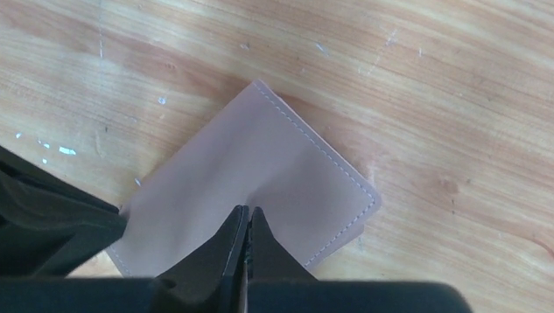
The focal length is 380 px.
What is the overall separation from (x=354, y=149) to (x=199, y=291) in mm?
113

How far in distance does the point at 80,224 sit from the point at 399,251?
0.431 ft

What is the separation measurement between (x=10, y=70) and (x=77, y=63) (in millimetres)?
35

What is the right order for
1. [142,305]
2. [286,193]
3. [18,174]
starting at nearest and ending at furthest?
[142,305]
[18,174]
[286,193]

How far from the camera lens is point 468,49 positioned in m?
0.16

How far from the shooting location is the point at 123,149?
0.17 metres

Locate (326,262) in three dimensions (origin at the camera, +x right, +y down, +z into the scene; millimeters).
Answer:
(22, 49, 172)

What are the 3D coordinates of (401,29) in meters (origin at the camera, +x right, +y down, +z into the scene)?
(0.052, -0.053, 0.161)

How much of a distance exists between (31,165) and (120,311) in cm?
11.3

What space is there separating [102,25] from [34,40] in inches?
1.38

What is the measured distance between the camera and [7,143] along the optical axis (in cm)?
18.0

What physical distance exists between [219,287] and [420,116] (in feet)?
0.41

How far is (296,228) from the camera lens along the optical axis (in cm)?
15.5

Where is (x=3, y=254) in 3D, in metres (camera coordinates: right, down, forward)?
(-0.078, 0.028, 0.102)

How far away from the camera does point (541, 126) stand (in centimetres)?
16.0

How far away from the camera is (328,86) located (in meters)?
0.17

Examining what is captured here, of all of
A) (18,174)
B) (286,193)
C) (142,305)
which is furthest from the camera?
(286,193)

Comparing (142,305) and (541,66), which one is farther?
(541,66)

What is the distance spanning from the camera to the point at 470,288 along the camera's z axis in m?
0.17

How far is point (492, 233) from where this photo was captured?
0.17 meters

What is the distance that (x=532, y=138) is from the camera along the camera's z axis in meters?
0.16

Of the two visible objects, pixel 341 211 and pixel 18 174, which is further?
pixel 341 211

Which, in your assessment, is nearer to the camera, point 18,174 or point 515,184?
point 18,174
